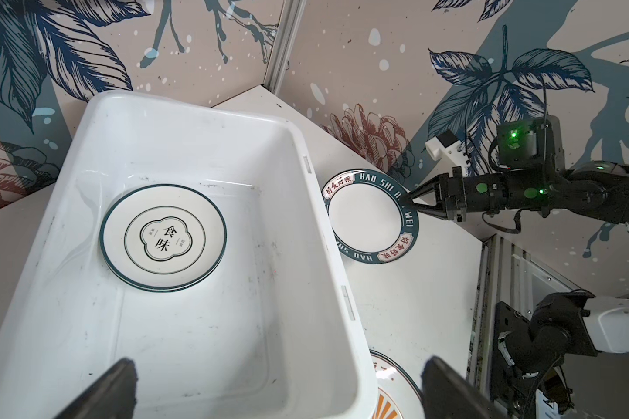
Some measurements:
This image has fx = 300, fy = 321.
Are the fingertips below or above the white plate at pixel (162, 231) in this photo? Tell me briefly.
In the photo, the fingertips are below the white plate at pixel (162, 231).
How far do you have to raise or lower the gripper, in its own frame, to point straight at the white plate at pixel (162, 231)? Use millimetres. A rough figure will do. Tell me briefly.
Shift 159 mm down.
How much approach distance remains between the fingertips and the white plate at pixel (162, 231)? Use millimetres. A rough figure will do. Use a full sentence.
Along the gripper's pointing direction, the white plate at pixel (162, 231) lies ahead of the fingertips by 338 mm.
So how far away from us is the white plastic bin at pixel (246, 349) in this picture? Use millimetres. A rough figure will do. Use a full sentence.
In this image, the depth of the white plastic bin is roughly 407 mm.
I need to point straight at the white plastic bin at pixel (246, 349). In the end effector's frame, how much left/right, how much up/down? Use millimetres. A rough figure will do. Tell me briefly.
Move the gripper 40 mm left and 264 mm down.
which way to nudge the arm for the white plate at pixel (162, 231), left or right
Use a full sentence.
The white plate at pixel (162, 231) lies to the gripper's left.
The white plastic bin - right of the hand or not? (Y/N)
N
